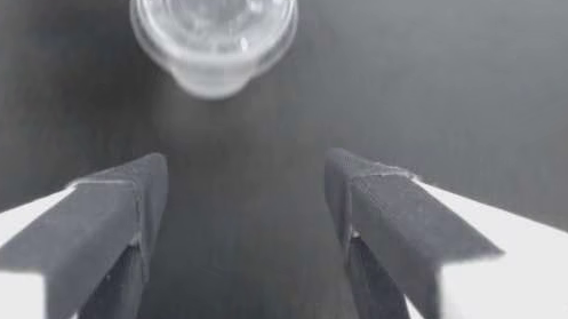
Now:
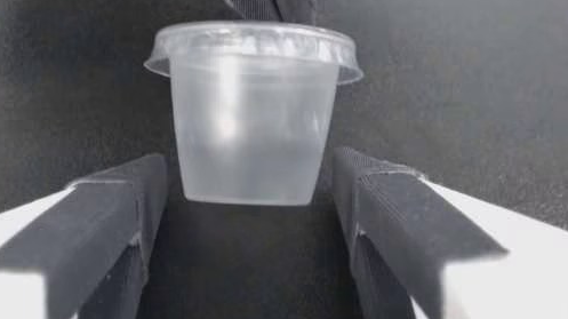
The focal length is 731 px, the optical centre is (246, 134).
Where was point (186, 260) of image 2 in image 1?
[152, 102]
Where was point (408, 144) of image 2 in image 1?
[314, 32]
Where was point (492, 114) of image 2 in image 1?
[376, 15]
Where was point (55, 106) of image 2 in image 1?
out of view
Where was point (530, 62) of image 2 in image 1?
out of view
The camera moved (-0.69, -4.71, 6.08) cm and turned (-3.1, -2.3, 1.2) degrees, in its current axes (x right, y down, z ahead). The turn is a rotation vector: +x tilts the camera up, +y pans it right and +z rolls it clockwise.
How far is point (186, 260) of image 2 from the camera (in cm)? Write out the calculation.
Same point in image 1: (152, 102)
Lens distortion: small
Without the rotation = (152, 102) rotated by (3.1, 2.3, -1.2) degrees = (180, 64)
Shift in y = 64 − 260 = -196 px
Pixels from centre = 64 − 134 = -70 px
Depth = (focal length × move down − pixels from centre × move ahead) ÷ shift = (731 × (-4.71) − (-70) × 6.08) ÷ (-196) = (-3443.01 − (-425.6)) ÷ (-196) = -3017.41 ÷ (-196) = 15.4 cm
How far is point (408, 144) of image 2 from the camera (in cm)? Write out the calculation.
Same point in image 1: (314, 32)
Lens distortion: small
Without the rotation = (314, 32) rotated by (3.1, 2.3, -1.2) degrees = (342, -11)
Shift in y = -11 − 144 = -155 px
Pixels from centre = -11 − 134 = -145 px
Depth = (focal length × move down − pixels from centre × move ahead) ÷ shift = (731 × (-4.71) − (-145) × 6.08) ÷ (-155) = (-3443.01 − (-881.6)) ÷ (-155) = -2561.41 ÷ (-155) = 16.5 cm
